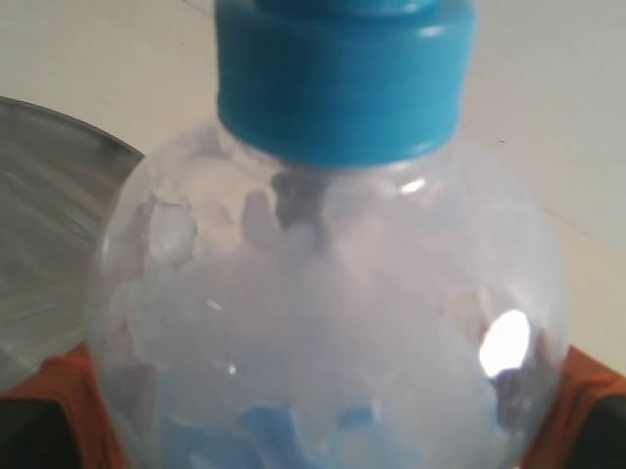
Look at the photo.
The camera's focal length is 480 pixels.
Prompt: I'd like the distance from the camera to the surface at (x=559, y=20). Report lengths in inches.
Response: Somewhere near 16.9 inches.

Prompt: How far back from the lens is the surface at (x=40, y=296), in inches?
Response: 9.3 inches or so.

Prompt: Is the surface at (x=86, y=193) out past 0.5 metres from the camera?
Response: no

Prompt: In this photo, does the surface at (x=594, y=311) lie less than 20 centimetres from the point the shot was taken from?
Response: no

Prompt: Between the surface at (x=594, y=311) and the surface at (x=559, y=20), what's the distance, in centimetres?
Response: I get 26.3 centimetres.

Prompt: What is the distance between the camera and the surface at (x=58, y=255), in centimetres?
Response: 25.4 centimetres.

